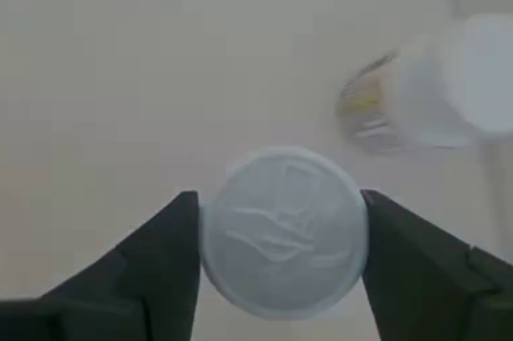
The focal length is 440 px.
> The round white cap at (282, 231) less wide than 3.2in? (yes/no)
yes
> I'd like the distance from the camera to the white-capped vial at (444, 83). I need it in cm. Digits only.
16.7
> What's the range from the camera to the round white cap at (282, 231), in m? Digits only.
0.093
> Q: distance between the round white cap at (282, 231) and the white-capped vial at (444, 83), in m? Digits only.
0.111
